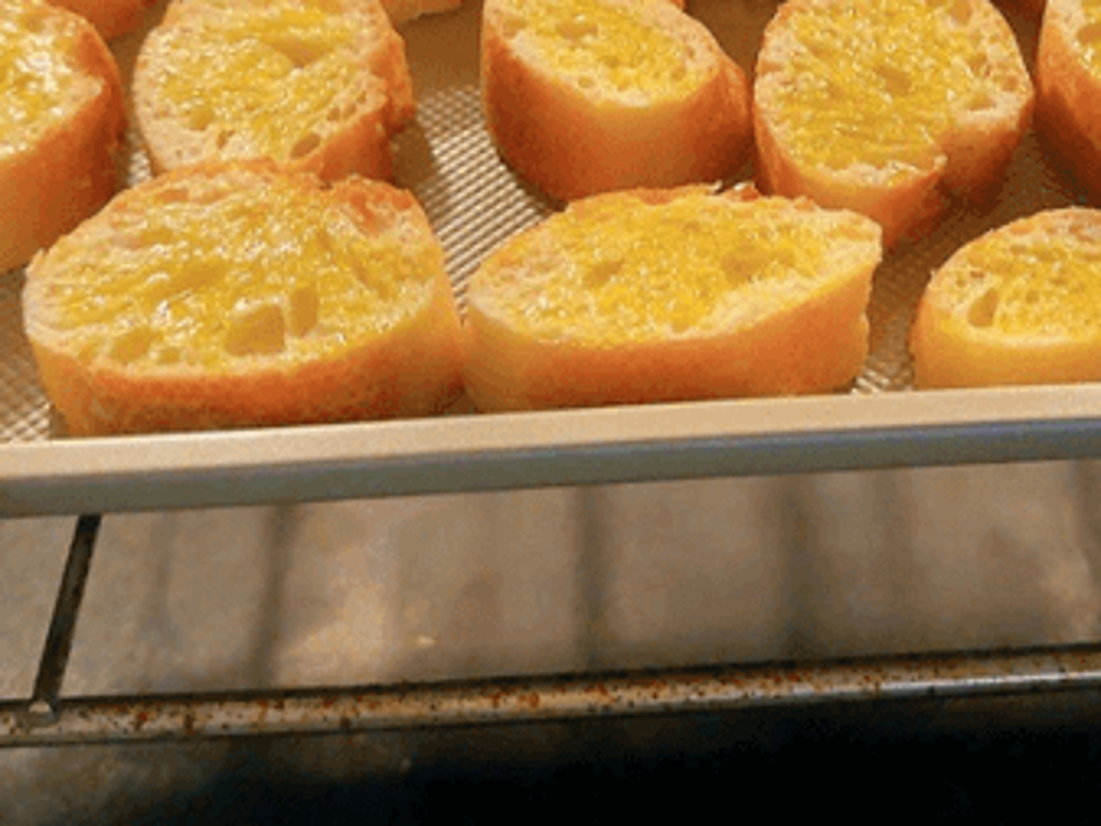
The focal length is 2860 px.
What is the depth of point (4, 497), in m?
0.534
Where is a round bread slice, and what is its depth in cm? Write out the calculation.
Location: (246, 308)
Edges: (24, 315), (452, 298)
Size in the image = √((452 - 24)² + (315 - 298)²) = 428 px
Real size ≈ 8.8 cm
Distance = focal length × real size / size in the image = 2860 × 8.8 / 428 = 58.8 cm
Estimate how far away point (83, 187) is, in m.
0.637
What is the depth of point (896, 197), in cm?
62.8
